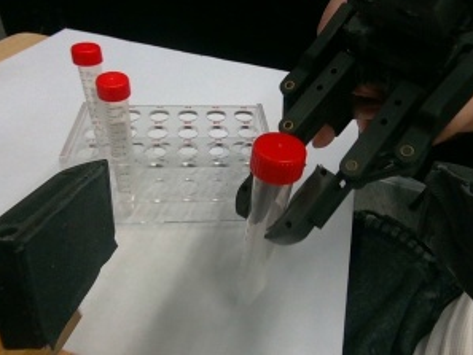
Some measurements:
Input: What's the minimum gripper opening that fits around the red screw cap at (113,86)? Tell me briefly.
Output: About 19 mm across.
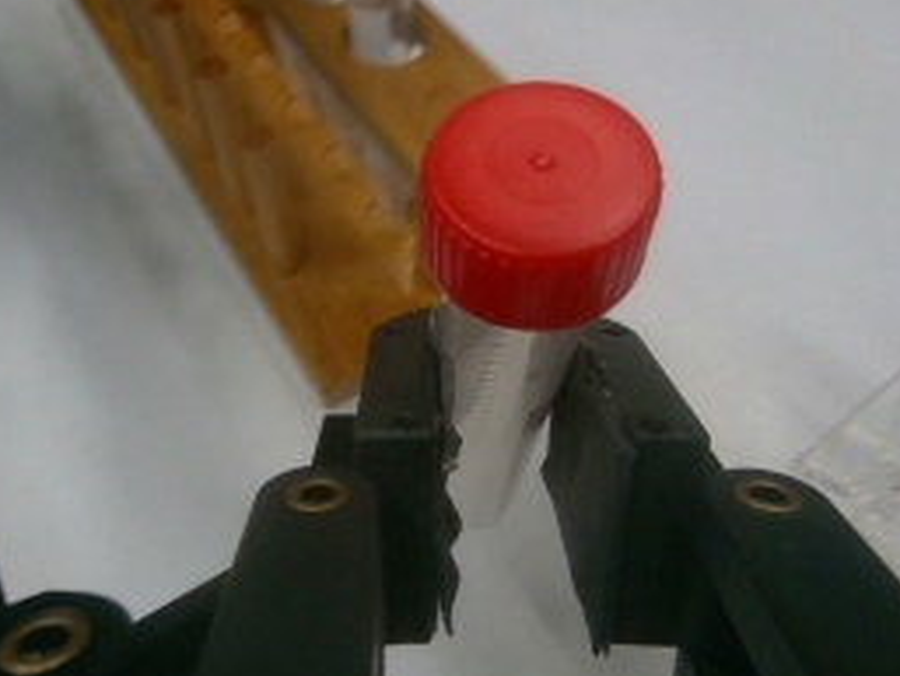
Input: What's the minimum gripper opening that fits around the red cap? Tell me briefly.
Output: About 15 mm across.
